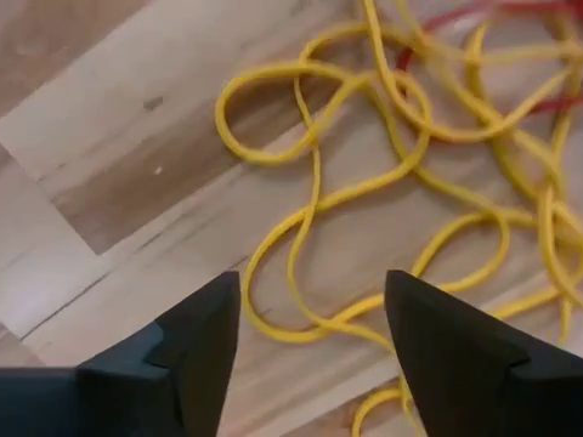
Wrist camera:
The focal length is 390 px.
camera distance: point column 510, row 306 less than point column 401, row 45? Answer: no
Between point column 313, row 274 and point column 498, row 395, which is further from where the shot was taken? Answer: point column 313, row 274
Is point column 377, row 409 less than 57 mm away from where the picture was taken? Answer: no
closest to cam between point column 527, row 166 and point column 507, row 333? Answer: point column 507, row 333
Give me the direct distance from point column 313, row 274 to point column 510, row 306. (in millimeters) Answer: 63
